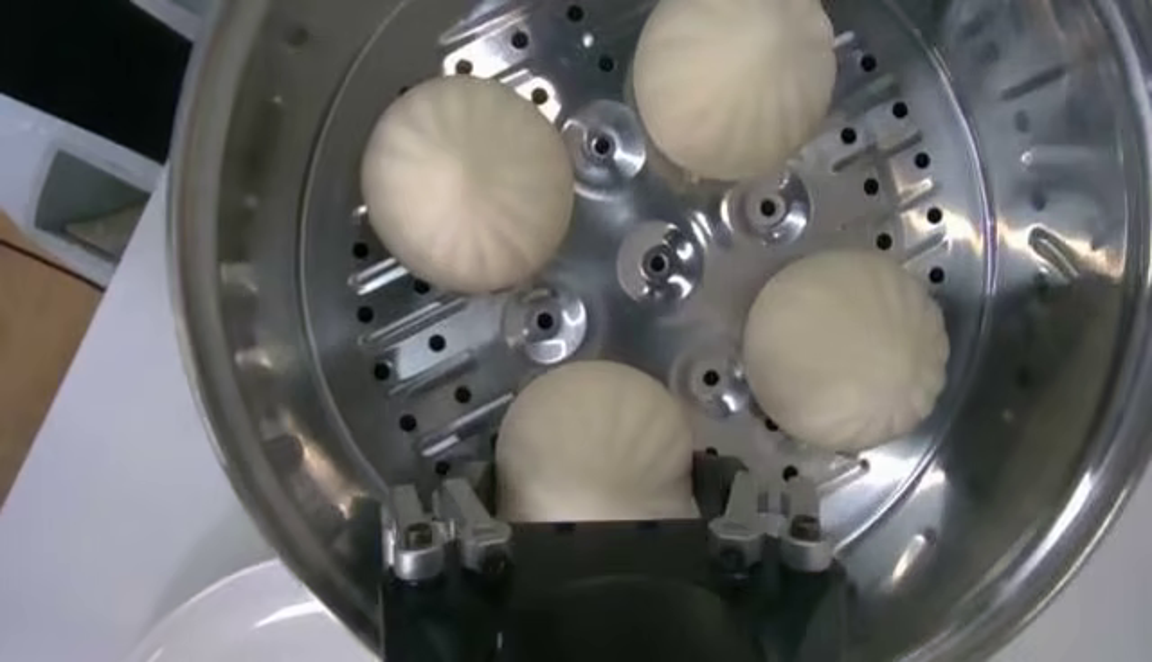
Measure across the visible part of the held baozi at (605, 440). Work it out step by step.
Actual size ~ 7.8 cm
Edges: (497, 443), (691, 439)
Size in the image = sqrt((691 - 497)**2 + (443 - 439)**2) = 194 px
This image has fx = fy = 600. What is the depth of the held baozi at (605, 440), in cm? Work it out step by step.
Distance from the camera = focal length * actual size / size in the image = 600 * 7.8 / 194 = 24.1 cm
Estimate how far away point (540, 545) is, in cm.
15.1
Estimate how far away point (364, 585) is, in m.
0.175
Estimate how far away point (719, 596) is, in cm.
13.1
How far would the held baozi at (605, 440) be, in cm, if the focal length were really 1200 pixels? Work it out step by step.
Distance from the camera = focal length * actual size / size in the image = 1200 * 7.8 / 194 = 48.2 cm
